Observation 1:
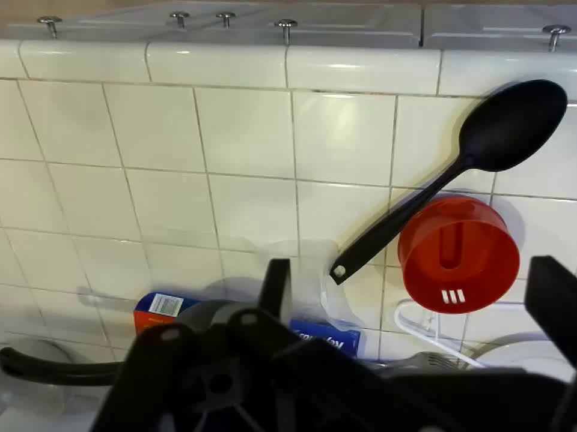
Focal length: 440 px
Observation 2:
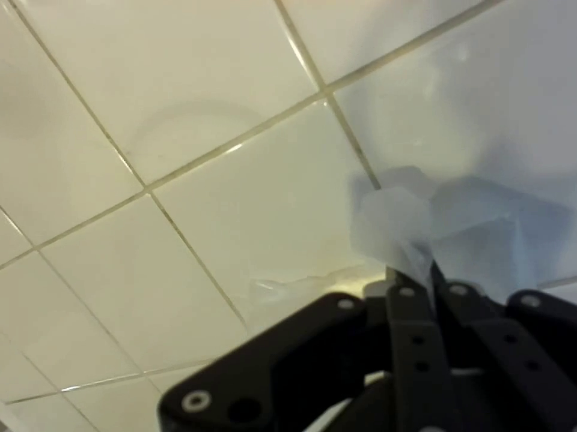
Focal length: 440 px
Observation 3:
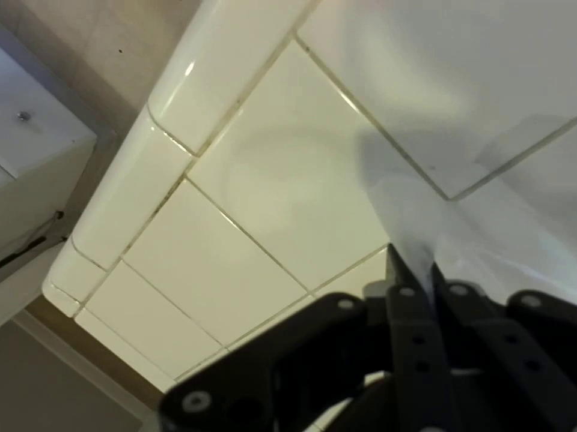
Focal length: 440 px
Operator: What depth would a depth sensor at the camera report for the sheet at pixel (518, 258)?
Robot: Around 206 mm.
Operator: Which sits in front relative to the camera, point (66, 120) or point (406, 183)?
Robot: Going with point (406, 183).
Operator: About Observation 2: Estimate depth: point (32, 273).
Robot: About 313 mm from the camera.
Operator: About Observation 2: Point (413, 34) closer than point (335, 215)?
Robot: Yes
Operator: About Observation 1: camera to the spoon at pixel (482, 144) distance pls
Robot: Maybe 423 mm.
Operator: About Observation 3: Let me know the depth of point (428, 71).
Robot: About 177 mm from the camera.
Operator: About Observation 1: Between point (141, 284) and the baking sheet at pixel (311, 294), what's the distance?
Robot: My estimate is 262 mm.
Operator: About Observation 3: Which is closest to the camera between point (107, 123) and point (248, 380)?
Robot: Point (248, 380) is nearer the lens.
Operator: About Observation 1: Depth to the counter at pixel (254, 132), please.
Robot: Looks like 507 mm.
